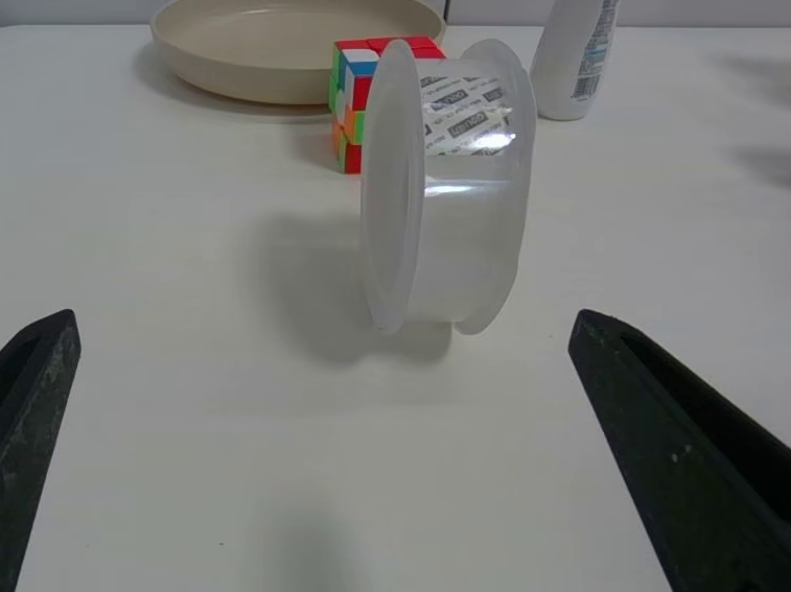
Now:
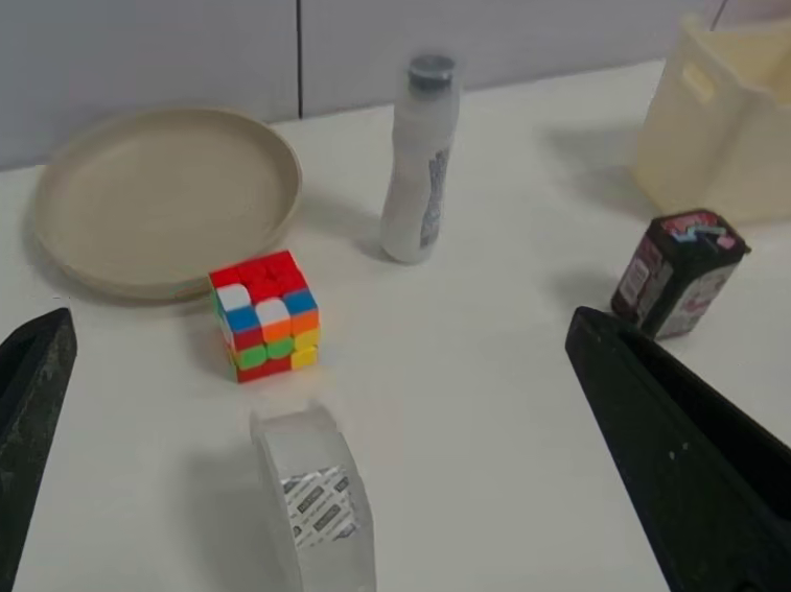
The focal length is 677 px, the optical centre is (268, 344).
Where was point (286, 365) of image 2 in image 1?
hidden
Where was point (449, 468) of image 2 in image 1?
[602, 269]
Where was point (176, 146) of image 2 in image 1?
[311, 21]
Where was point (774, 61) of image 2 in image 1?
out of view
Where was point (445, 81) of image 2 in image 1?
out of view
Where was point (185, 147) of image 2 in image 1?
[321, 22]
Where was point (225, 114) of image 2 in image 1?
out of view
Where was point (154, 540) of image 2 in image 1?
[216, 275]
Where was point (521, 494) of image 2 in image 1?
[700, 304]
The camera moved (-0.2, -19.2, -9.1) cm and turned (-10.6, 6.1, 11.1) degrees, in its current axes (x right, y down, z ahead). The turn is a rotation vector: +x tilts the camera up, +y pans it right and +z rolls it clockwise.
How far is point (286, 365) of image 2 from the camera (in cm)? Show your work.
Same point in image 1: hidden, so can't triangulate
Depth ~ 44.7 cm
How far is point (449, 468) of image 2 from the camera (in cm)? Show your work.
Same point in image 1: (602, 269)
Lens distortion: small
With the camera's turn undone = (602, 269) rotated by (10.6, -6.1, -11.1) degrees = (497, 88)
Parallax in y = 88 - 468 = -380 px
Pixels from centre = 88 - 344 = -256 px
Depth = (focal length * move down - pixels from centre * move ahead) / parallax = (677 * (-19.2) - (-256) * (-9.1)) / (-380) = (-12998.4 - 2329.6) / (-380) = -15328 / (-380) = 40.3 cm
